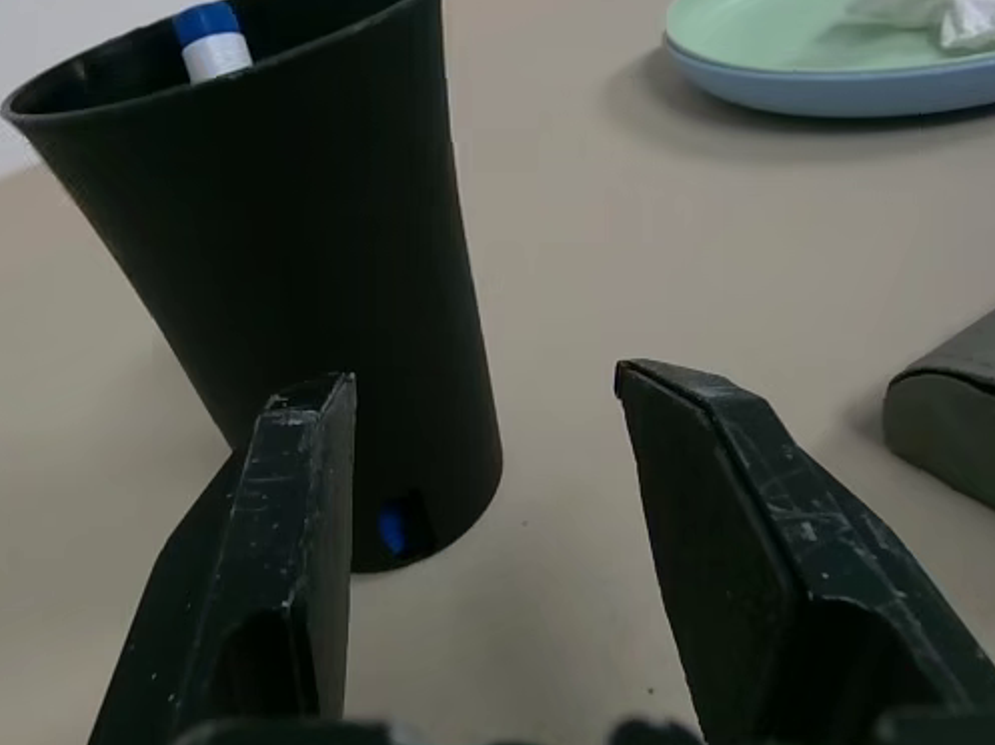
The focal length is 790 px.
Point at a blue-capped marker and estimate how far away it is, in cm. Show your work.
Pixel: (215, 51)
Opposite edges: (182, 48), (239, 31)
Apparent size = sqrt((239 - 182)^2 + (48 - 31)^2) = 59 px
True size ≈ 1.2 cm
Distance from the camera = focal length * true size / apparent size = 790 * 1.2 / 59 = 16.1 cm
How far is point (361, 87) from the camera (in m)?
0.122
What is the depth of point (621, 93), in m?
0.374
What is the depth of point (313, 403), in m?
0.085
